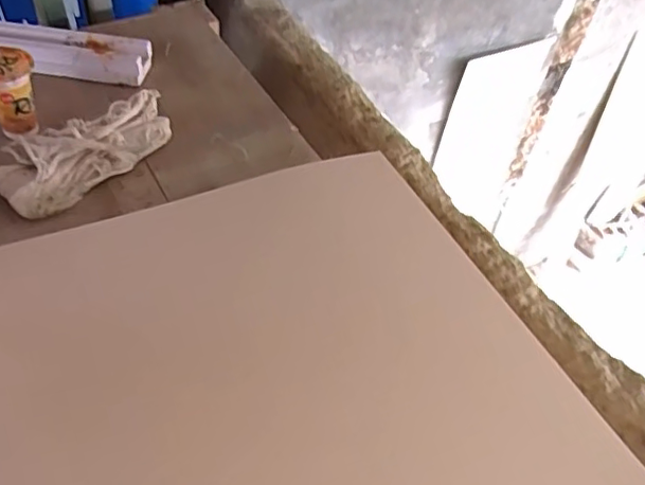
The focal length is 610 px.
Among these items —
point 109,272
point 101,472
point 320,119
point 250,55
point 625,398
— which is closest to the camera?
point 101,472

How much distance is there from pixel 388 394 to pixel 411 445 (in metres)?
0.059

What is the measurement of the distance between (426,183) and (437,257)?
404 mm

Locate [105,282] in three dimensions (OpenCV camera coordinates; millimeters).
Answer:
(-211, 39, 584)

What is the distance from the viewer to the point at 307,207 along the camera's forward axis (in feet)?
2.318

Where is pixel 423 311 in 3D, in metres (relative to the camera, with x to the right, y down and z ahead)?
(0.118, 0.082, 0.717)

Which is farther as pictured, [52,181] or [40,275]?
[52,181]

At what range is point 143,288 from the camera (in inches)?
23.44

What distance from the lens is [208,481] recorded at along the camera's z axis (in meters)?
0.554

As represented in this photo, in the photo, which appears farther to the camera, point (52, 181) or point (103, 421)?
point (52, 181)

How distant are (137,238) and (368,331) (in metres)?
0.276

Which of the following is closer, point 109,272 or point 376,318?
point 109,272

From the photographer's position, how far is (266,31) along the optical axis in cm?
141.8

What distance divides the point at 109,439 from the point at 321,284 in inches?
11.10

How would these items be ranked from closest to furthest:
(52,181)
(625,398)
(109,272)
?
(109,272)
(52,181)
(625,398)

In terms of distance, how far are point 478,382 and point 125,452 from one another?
0.376 m

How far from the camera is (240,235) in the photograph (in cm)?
67.0

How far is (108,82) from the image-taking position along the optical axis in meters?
0.847

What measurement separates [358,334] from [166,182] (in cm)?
29.8

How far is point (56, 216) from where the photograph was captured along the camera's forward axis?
2.205ft

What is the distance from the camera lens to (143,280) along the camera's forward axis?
59.7cm

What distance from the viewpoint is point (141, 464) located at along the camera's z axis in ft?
1.779

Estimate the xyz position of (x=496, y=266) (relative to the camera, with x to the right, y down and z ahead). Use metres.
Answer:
(0.285, 0.040, 1.008)
